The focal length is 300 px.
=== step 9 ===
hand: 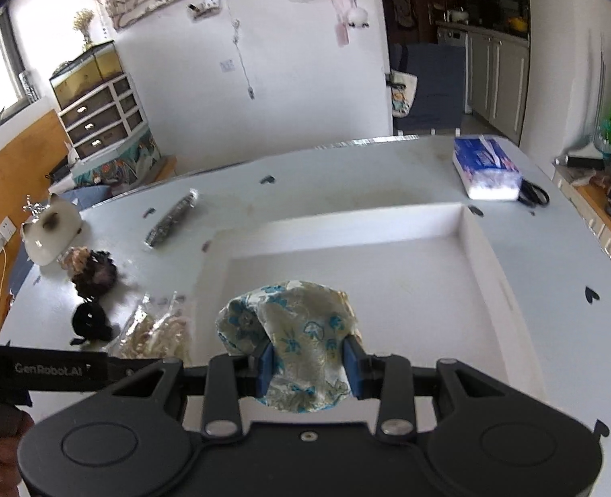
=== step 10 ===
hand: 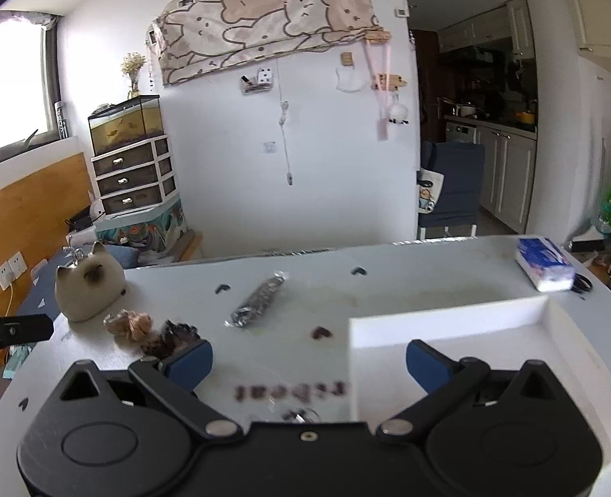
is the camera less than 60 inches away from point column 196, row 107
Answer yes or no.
Yes
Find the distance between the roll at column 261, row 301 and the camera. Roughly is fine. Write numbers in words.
Nineteen inches
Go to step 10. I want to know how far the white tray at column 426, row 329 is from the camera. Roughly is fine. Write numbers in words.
Fourteen inches
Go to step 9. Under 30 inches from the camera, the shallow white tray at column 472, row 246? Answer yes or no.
Yes
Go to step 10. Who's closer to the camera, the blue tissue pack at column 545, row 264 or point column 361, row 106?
The blue tissue pack at column 545, row 264
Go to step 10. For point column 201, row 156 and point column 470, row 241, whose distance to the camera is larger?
Point column 201, row 156
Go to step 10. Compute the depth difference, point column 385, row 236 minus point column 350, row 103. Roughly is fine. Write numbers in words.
Twelve inches
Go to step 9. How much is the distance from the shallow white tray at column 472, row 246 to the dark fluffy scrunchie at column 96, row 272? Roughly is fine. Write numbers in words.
Twenty-two inches
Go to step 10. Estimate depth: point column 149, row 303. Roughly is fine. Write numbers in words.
Twenty-one inches
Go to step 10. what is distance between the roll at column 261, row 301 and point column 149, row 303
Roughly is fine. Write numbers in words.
Ten inches
